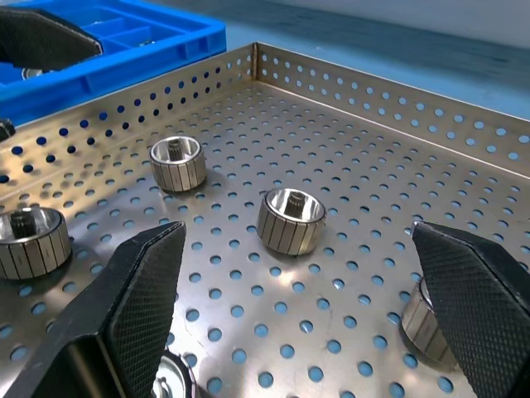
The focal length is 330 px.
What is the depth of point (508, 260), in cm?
7.0
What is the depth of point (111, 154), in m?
0.254
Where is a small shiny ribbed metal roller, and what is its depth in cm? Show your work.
Position in the image: (177, 159)
Edge pixels: (173, 137), (183, 190)
Size in the image = √((183 − 173)² + (190 − 137)²) = 54 px
Real size ≈ 3.6 cm
Depth = focal length × real size ÷ size in the image = 330 × 3.6 ÷ 54 = 22.0 cm
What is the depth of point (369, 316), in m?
0.156
